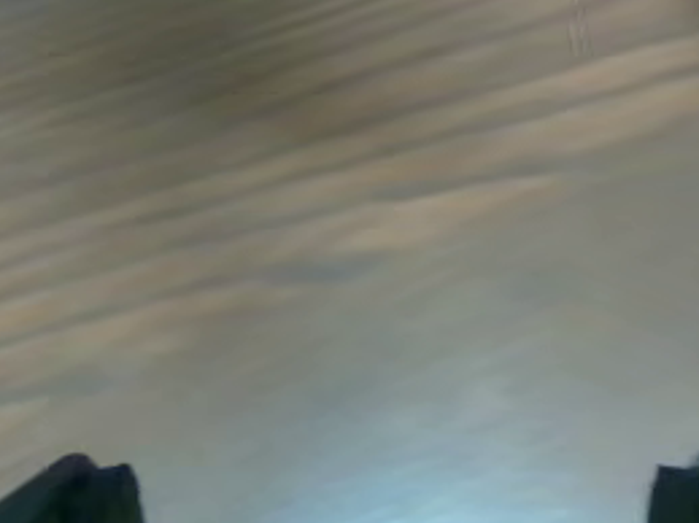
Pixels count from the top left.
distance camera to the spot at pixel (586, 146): 12 inches
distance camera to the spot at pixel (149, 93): 12 inches
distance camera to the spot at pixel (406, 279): 12 inches
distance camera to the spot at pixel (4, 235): 12 inches
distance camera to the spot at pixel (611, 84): 12 inches
